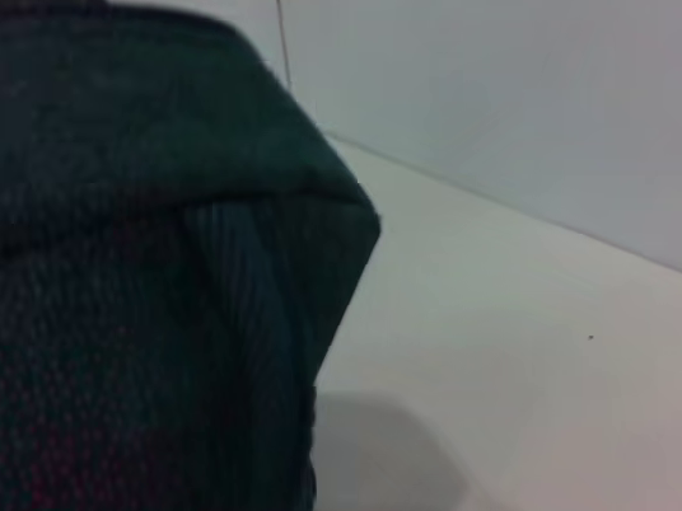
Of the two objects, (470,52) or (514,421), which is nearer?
(514,421)

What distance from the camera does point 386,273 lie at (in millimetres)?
426

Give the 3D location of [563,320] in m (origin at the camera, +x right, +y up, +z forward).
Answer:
(0.109, -0.032, 0.376)

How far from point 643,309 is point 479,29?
0.595 ft

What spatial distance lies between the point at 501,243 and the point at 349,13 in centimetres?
19.5

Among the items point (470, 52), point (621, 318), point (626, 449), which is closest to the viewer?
point (626, 449)

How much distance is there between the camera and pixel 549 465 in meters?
0.293

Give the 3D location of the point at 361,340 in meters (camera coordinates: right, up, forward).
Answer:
(0.010, -0.041, 0.371)

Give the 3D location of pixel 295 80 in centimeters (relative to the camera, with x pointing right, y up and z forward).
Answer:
(-3.5, 13.7, 60.2)

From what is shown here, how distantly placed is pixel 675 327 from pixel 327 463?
183mm

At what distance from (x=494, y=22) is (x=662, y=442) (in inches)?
9.61

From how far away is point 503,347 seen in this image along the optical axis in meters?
0.360

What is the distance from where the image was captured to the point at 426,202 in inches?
19.70

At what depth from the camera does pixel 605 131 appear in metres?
0.402

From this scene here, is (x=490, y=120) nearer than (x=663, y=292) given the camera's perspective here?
No

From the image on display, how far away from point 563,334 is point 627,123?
0.115m

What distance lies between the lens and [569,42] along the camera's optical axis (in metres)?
0.397

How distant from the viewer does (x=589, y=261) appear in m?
0.422

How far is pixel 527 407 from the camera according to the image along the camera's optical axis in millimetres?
322

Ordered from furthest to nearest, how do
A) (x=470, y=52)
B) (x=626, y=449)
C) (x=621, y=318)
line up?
1. (x=470, y=52)
2. (x=621, y=318)
3. (x=626, y=449)

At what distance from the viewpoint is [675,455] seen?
294 mm

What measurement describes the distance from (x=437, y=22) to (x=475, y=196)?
0.113 metres
